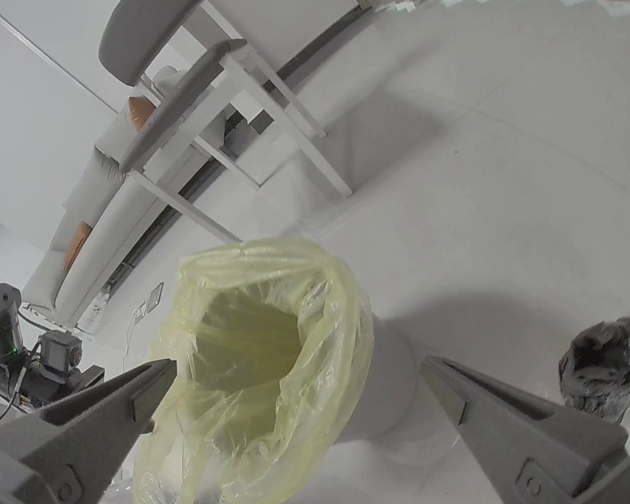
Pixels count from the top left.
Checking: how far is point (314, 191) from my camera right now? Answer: Depth: 74.7 cm.
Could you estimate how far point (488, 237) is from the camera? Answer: 38.0 cm, roughly.
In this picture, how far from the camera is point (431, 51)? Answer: Roughly 74.6 cm from the viewpoint.
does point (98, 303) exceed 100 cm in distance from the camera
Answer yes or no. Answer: Yes
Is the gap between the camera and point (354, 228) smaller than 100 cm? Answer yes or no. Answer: Yes
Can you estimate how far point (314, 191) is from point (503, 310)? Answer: Best guess: 56.3 cm.
